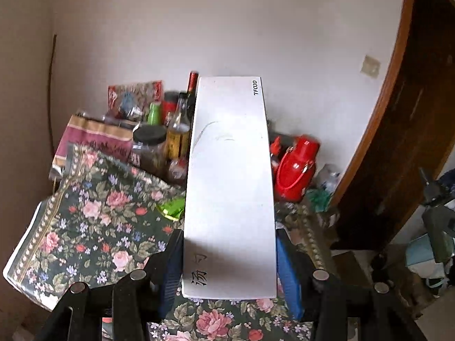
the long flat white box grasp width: 48 mm
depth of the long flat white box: 115 mm
